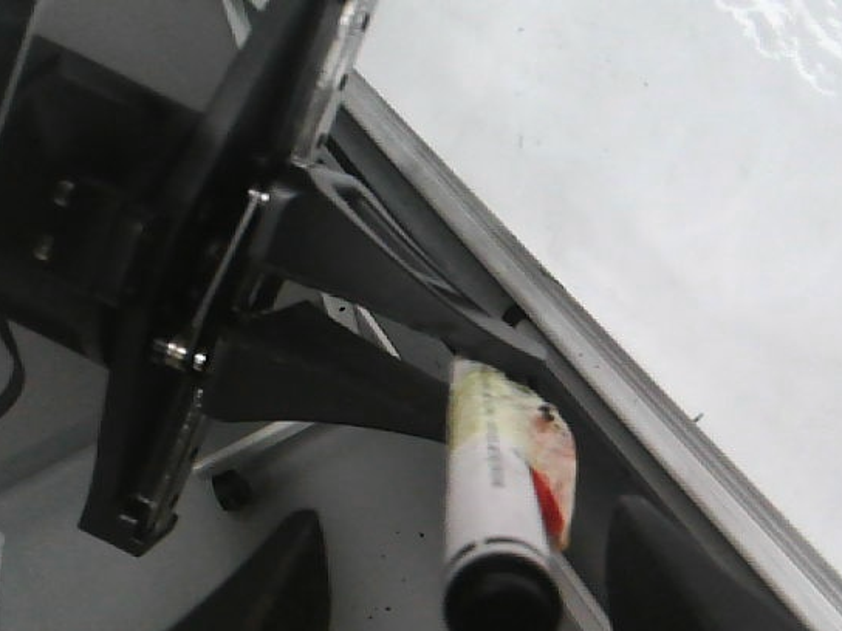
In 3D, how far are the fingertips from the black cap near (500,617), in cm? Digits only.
2.5
